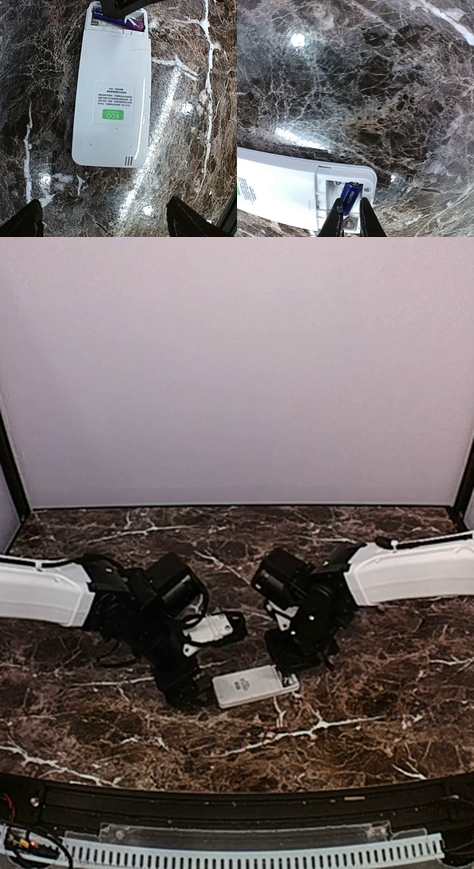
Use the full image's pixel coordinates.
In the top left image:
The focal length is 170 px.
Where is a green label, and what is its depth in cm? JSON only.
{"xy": [113, 115], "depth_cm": 11.9}
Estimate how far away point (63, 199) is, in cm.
13.5
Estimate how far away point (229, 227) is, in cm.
15.1
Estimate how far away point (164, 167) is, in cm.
14.1
